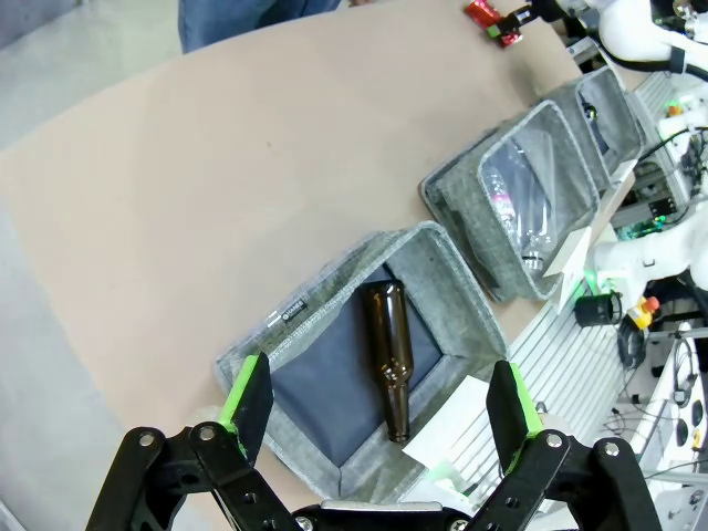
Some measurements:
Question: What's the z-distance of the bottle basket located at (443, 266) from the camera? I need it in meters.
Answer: 0.473 meters.

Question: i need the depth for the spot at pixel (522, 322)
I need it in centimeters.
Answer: 62.8 centimeters.

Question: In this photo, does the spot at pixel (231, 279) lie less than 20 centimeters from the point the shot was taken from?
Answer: No.

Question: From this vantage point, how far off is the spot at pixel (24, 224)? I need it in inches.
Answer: 13.6 inches.

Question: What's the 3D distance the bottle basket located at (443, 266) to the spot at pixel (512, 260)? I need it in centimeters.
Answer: 11.1 centimeters.

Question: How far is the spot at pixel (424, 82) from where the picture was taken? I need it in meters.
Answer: 0.604 meters.

